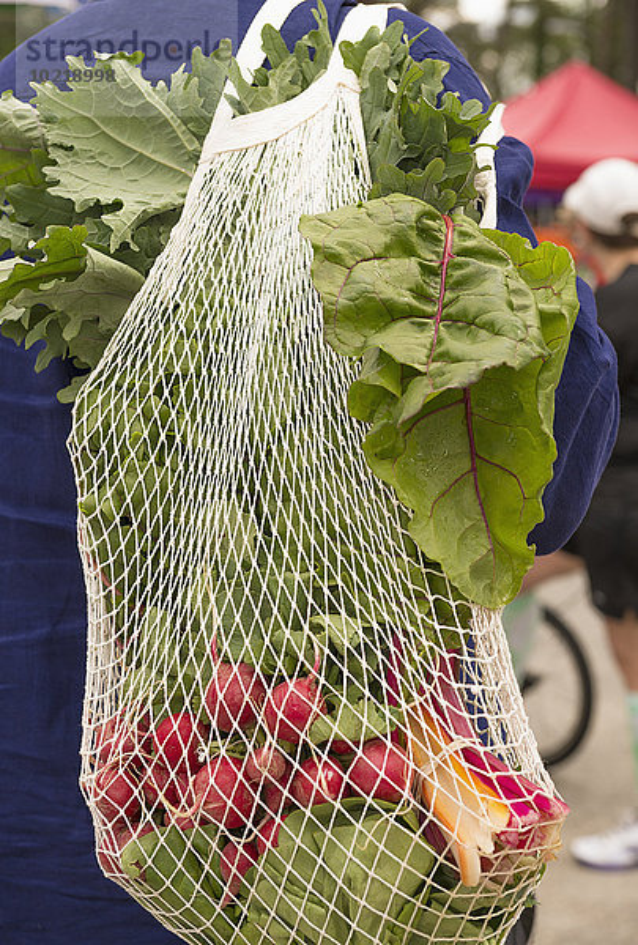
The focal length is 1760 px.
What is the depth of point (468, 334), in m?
0.942
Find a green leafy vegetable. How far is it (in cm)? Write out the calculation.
Pixel: (449, 374)
Opposite edges: (405, 197), (509, 597)
Size in the image = √((509 − 405)² + (597 − 197)²) = 413 px
Real size ≈ 22.6 cm
Distance from the camera = focal length × real size / size in the image = 1760 × 22.6 / 413 = 96.3 cm
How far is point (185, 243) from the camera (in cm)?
104.9
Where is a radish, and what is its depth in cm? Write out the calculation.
Pixel: (293, 706)
Opposite edges: (276, 737), (319, 652)
Size in the image = √((319 − 276)² + (737 − 652)²) = 95 px
Real size ≈ 5.3 cm
Distance from the camera = focal length × real size / size in the image = 1760 × 5.3 / 95 = 98.2 cm
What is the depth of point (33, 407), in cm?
116.6
